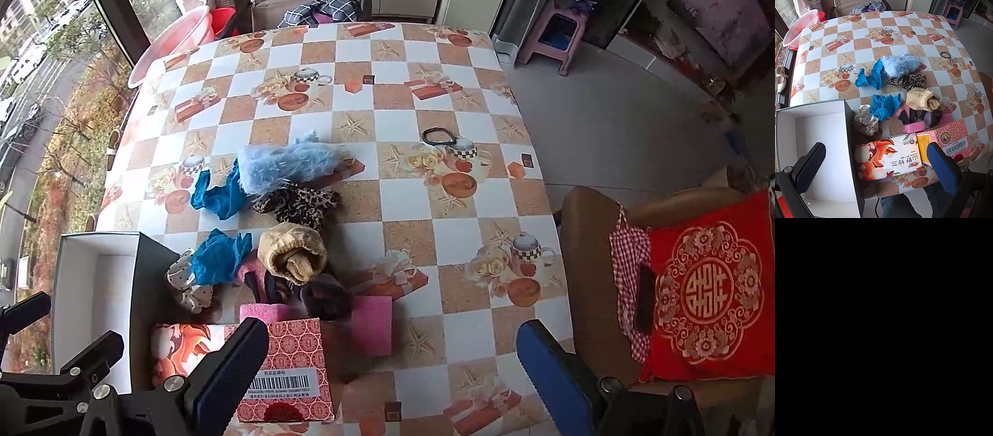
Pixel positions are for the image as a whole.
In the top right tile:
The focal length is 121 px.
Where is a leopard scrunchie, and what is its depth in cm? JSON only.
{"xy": [908, 81], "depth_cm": 35.1}
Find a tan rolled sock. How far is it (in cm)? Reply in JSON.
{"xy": [922, 100], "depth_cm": 26.1}
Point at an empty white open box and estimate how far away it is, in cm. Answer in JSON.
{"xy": [820, 138], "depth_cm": 32.5}
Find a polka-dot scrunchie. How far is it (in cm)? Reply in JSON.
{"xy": [866, 121], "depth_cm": 28.8}
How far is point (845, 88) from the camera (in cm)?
36.8
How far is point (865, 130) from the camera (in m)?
0.298
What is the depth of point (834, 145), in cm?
32.1
